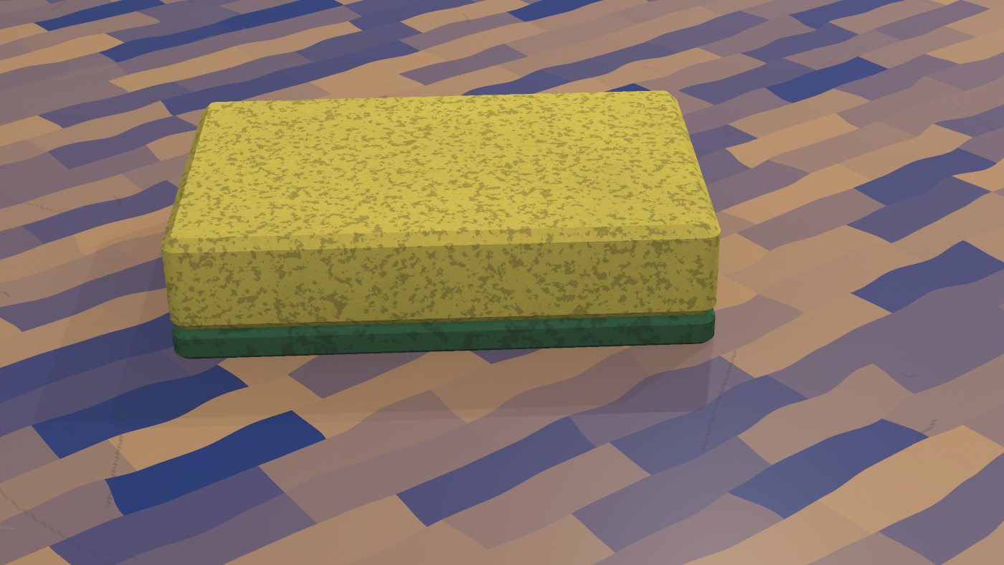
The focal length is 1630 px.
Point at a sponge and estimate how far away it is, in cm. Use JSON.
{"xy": [440, 226], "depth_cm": 30.2}
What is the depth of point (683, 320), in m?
0.311
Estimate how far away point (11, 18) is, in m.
0.476
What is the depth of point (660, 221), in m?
0.303
